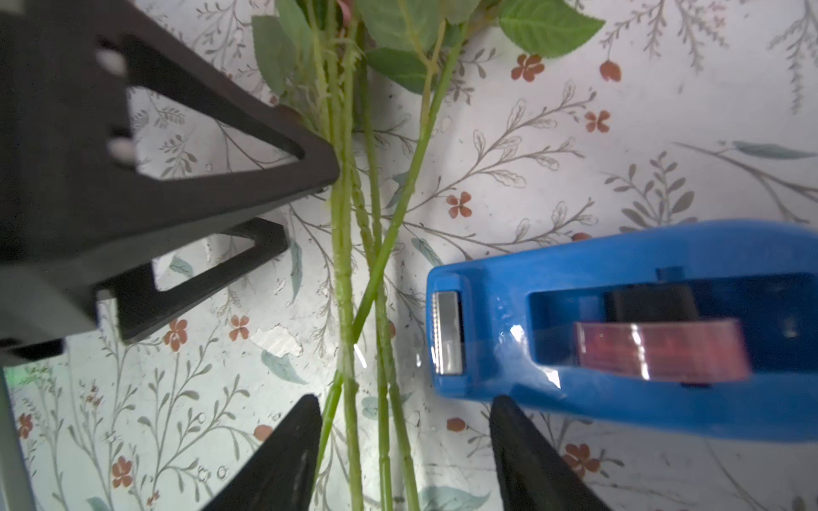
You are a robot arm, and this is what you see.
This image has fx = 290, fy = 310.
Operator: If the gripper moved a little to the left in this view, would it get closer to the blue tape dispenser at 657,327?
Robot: No.
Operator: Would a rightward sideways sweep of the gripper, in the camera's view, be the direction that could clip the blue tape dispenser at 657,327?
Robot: Yes.
